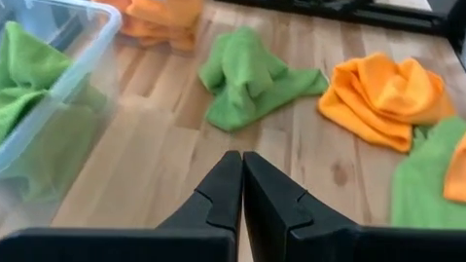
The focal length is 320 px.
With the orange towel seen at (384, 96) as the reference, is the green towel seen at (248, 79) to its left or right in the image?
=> left
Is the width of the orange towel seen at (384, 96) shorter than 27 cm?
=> yes
